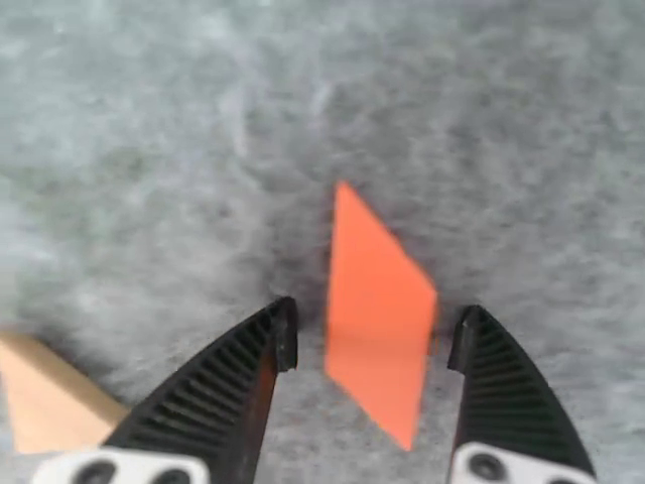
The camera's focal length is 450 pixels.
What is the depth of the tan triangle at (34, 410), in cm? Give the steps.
Real size ≈ 2.6 cm
Endpoints: (13, 439), (69, 364)
Size in the image = √((69 - 13)² + (439 - 364)²) = 94 px
Distance = focal length · real size / size in the image = 450 · 2.6 / 94 = 12.4 cm
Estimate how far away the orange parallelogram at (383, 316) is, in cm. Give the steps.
Real size ≈ 2.9 cm
Endpoints: (327, 312), (435, 320)
Size in the image = √((435 - 327)² + (320 - 312)²) = 108 px
Distance = focal length · real size / size in the image = 450 · 2.9 / 108 = 12.1 cm
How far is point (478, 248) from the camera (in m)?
0.117
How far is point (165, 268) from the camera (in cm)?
11.7
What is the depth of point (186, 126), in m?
0.106
